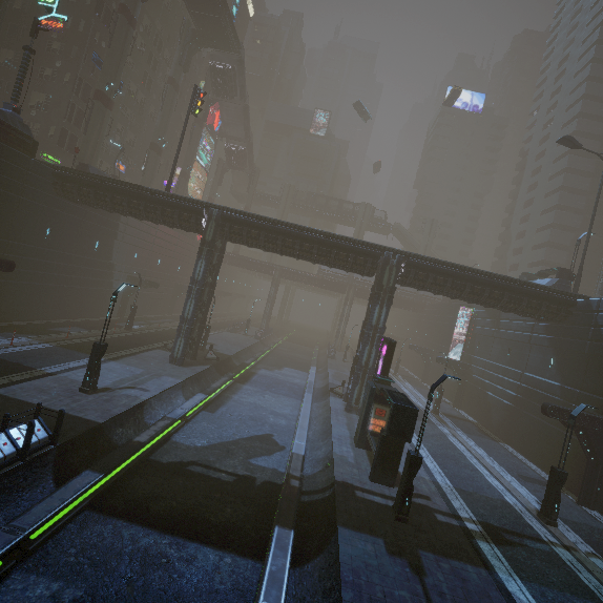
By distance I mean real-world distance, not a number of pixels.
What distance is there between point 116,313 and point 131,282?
4015 mm

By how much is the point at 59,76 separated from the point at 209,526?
4628cm

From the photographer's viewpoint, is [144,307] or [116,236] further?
[144,307]

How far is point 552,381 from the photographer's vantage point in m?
23.5

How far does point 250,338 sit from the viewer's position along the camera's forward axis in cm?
4788

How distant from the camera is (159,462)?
14.4 metres

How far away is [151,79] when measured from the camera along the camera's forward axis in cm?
5056

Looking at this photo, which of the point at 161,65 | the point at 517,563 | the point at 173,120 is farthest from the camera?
the point at 173,120

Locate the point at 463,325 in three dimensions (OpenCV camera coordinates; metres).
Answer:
(19.72, 2.85, 40.44)

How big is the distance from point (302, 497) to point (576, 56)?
8049cm

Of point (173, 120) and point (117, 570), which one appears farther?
point (173, 120)

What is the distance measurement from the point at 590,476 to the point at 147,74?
65619mm

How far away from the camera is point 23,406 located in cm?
1404

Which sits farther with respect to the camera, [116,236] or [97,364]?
[116,236]

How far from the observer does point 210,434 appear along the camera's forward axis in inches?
714

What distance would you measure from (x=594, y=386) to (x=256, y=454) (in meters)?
20.4

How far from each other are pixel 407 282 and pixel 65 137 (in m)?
39.8

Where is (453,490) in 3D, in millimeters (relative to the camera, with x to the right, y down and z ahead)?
(7331, 9088, 16238)

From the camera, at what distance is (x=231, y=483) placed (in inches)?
559

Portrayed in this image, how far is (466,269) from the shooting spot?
77.5 feet

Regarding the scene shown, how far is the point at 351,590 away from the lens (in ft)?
29.2

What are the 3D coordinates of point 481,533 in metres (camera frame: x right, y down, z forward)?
(7.03, 9.02, 13.12)

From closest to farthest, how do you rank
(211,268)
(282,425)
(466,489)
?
(466,489) → (282,425) → (211,268)
